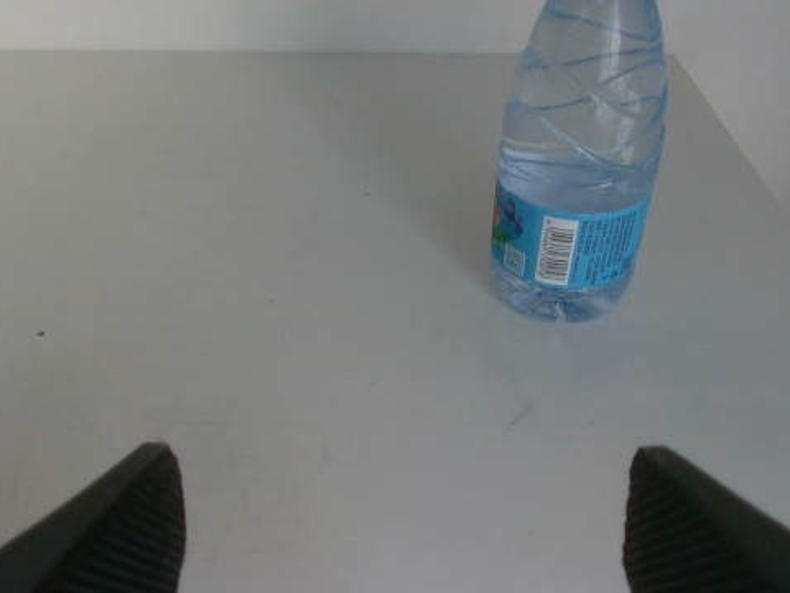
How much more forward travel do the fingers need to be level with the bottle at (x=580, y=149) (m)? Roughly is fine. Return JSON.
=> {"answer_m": 0.19}
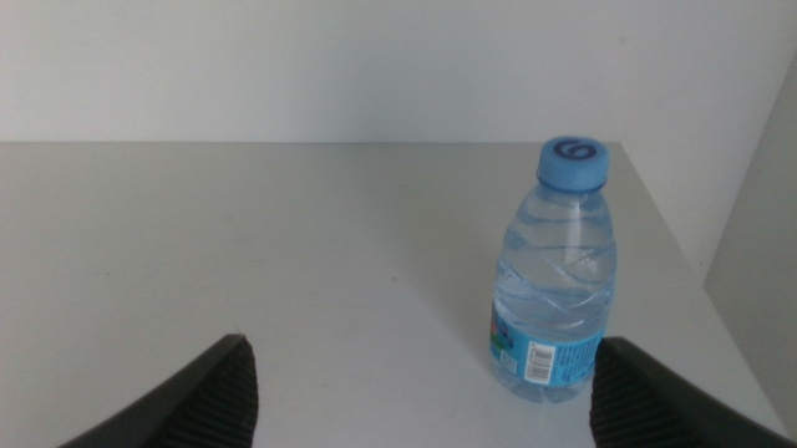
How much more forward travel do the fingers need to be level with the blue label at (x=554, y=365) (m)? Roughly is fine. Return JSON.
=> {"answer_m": 0.17}
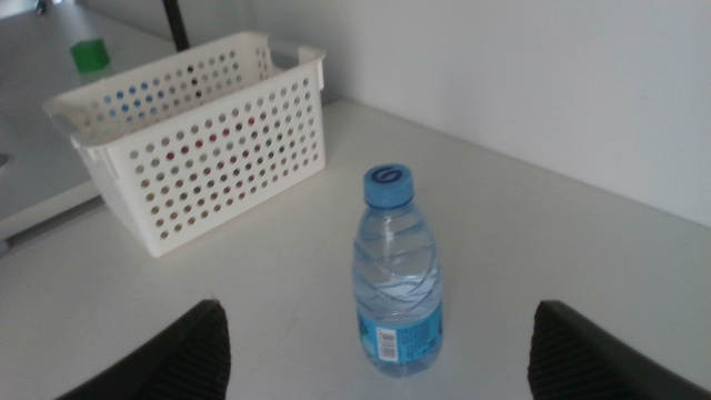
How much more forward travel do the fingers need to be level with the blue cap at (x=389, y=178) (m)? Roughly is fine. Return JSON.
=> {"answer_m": 0.22}
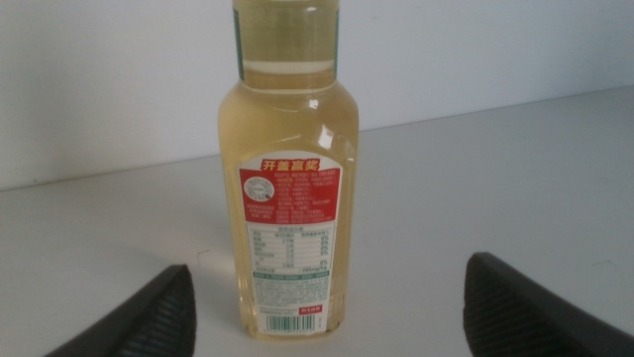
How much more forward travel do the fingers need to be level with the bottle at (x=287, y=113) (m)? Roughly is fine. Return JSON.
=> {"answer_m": 0.09}
